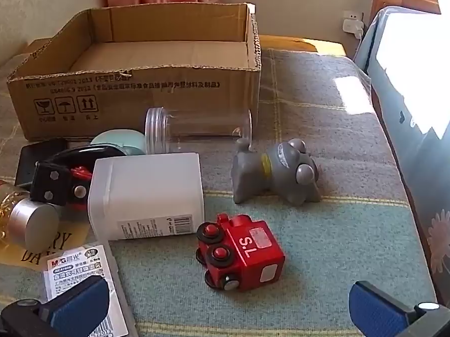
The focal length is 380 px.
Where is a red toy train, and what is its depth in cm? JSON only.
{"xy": [241, 252], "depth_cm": 23.8}
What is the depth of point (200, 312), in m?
0.24
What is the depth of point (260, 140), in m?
0.37
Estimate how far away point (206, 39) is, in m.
0.53
